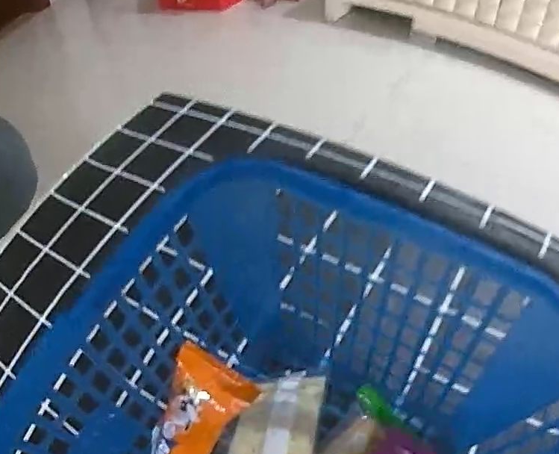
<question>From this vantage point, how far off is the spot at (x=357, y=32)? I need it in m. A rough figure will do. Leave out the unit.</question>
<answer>1.4</answer>
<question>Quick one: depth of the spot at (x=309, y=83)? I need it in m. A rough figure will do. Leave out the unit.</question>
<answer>1.2</answer>
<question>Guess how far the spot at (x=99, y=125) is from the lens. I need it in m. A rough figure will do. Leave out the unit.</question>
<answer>1.2</answer>
